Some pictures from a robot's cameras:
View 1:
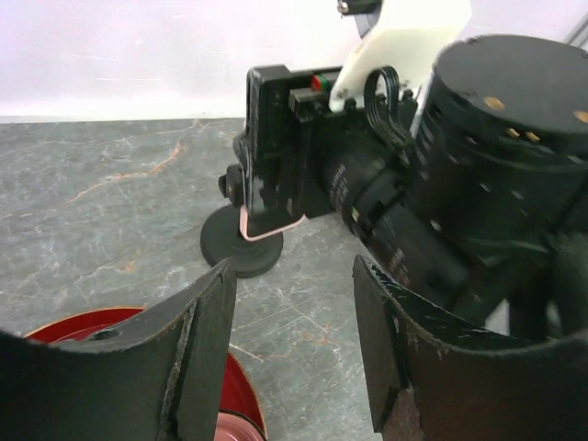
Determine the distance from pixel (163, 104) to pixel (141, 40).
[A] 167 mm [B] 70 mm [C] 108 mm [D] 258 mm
C

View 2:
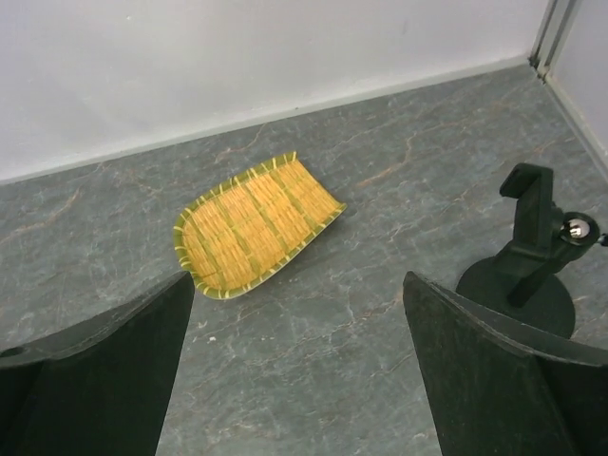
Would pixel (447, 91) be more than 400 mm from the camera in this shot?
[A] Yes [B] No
A

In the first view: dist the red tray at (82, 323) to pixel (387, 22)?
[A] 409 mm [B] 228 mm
A

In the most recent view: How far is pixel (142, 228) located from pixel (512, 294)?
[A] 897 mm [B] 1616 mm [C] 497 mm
C

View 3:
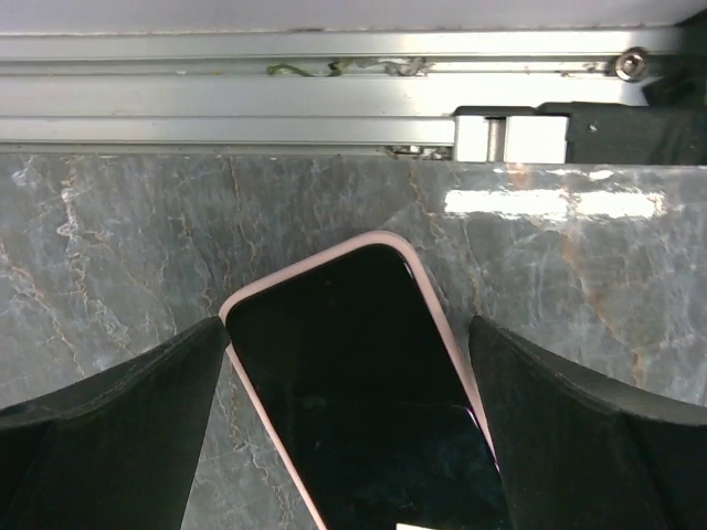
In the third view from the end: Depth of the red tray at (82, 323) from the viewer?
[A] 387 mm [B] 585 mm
A

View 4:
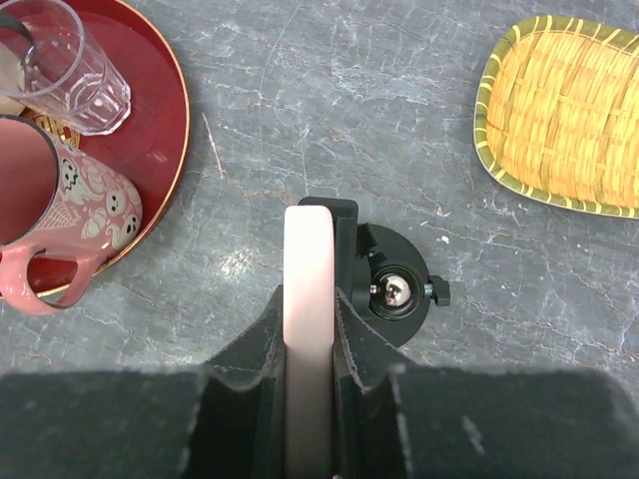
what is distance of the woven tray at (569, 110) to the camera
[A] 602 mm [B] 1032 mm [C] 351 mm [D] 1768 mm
C

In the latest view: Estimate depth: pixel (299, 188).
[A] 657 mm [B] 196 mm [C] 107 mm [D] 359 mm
D

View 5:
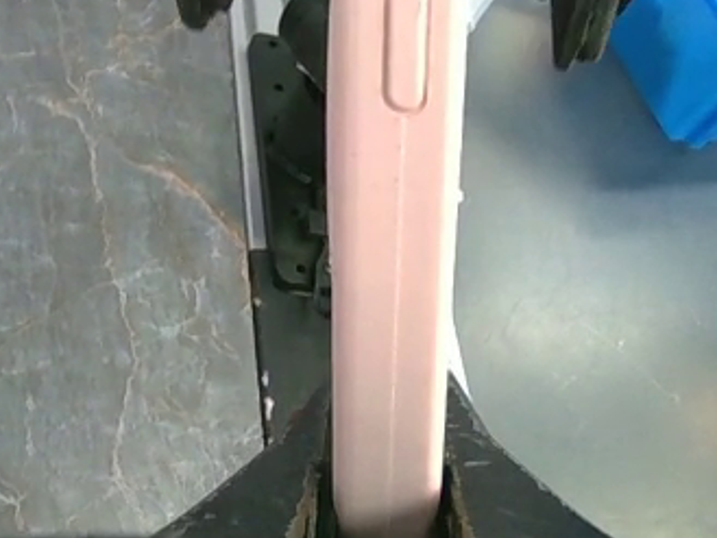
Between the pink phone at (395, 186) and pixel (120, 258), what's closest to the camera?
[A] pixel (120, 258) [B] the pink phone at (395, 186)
B

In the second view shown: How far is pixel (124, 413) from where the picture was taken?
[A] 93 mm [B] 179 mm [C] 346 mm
A

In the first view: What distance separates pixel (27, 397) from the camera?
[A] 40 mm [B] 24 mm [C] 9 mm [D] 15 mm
A

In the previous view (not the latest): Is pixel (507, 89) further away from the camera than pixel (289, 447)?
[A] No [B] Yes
B

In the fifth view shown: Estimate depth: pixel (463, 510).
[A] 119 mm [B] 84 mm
B

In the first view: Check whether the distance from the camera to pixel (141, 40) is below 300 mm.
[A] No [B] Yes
A

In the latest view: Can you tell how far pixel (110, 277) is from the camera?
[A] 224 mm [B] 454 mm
B

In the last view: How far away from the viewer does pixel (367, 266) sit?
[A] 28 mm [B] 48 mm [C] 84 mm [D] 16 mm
C

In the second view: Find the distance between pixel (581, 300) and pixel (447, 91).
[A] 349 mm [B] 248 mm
A

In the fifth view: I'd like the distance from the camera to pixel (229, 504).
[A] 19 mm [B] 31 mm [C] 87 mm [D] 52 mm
C

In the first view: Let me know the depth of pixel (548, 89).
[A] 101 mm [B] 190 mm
A

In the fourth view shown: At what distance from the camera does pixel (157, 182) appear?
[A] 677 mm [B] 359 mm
B

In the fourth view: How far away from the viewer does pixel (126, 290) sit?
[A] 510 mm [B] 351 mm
B

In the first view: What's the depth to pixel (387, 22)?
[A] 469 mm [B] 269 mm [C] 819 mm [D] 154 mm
D

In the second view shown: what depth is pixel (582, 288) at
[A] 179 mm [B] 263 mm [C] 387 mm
C

